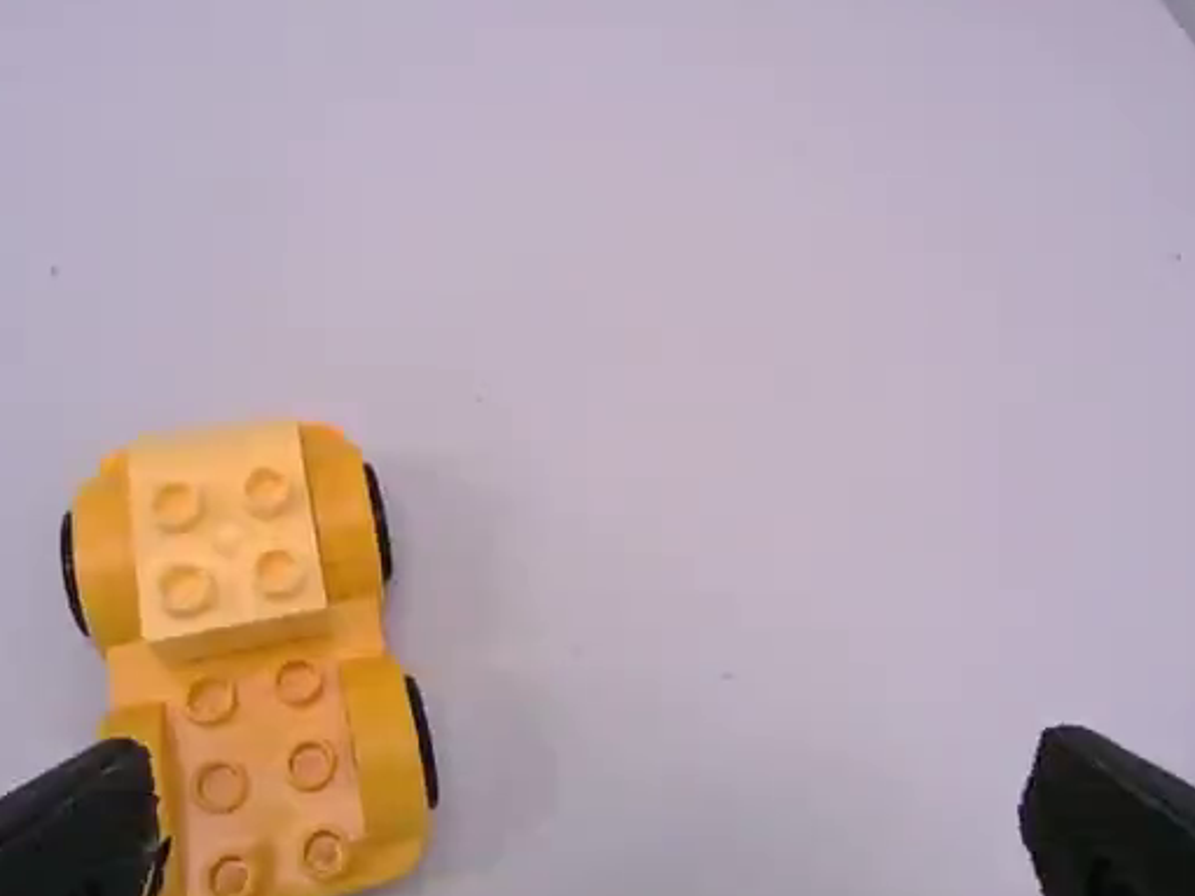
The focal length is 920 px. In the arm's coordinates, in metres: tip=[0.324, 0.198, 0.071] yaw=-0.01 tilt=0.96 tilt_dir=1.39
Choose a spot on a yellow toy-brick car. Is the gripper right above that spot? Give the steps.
Yellow toy-brick car: at (225, 550)
Where the gripper would land: (473, 858)
Gap right in the picture ≈ -0.052 m
Gap up in the picture ≈ 0.048 m
Picture right, in the arm's axes = (cos(yaw), sin(yaw)) = (cos(-0.01), sin(-0.01)) = (1.000, -0.010)
Picture up, in the arm's axes = (-sin(yaw), cos(yaw)) = (0.010, 1.000)
Move = gap right · picture right + gap up · picture up = -0.052 · (1.000, -0.010) + 0.048 · (0.010, 1.000) = (-0.052, 0.049) m
Target = tip + move = (0.324, 0.198) + (-0.052, 0.049) = (0.272, 0.247) m
Length of the move = √((-0.052)² + 0.049²) = 0.071 m
Lined up (within 0.02 m)? 0.071 ≥ 0.02, so no
